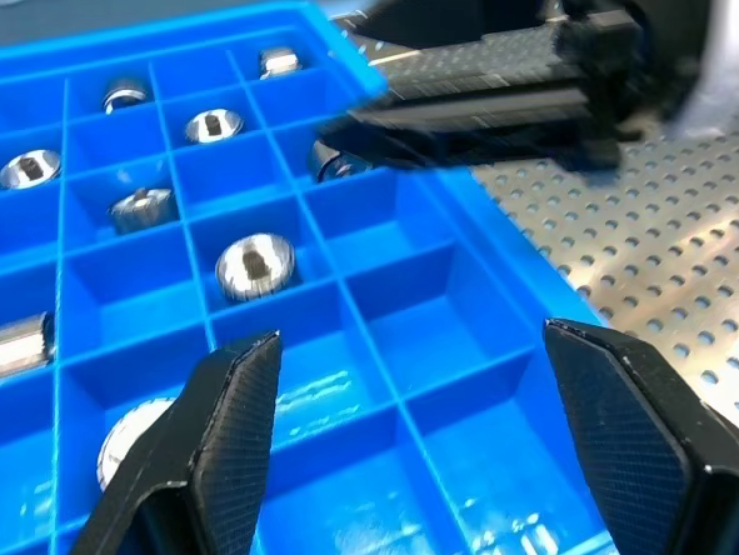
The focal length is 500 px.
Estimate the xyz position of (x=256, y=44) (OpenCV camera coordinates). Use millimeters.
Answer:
(-75, -157, 327)

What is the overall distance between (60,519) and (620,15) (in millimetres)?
198

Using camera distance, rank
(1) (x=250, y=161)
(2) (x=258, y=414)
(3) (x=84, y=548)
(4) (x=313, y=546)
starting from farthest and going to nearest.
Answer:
(1) (x=250, y=161) > (4) (x=313, y=546) > (2) (x=258, y=414) > (3) (x=84, y=548)

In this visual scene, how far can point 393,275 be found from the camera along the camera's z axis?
0.20 m

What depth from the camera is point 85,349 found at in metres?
0.19

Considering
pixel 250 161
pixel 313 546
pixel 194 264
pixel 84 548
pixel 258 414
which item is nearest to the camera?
pixel 84 548

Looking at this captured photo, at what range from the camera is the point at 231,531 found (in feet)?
0.23

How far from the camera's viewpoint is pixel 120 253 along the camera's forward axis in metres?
0.21

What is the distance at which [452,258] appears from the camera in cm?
20.9

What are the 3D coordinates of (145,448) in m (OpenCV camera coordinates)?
(-0.030, 0.023, 0.066)

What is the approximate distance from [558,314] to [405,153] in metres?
0.07

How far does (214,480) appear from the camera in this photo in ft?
0.22

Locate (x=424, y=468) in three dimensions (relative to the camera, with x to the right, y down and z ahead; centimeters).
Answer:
(1.7, 5.9, 15.3)

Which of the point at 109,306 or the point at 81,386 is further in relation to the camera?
the point at 109,306

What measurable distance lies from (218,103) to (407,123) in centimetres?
19.0

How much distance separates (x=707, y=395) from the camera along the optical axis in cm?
20.8

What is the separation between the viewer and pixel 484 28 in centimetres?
18.4

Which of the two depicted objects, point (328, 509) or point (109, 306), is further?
point (109, 306)

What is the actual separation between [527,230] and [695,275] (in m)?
0.09

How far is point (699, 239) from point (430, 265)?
17.2 cm

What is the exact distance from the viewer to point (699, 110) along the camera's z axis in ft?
0.42

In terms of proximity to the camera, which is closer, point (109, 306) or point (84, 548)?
point (84, 548)
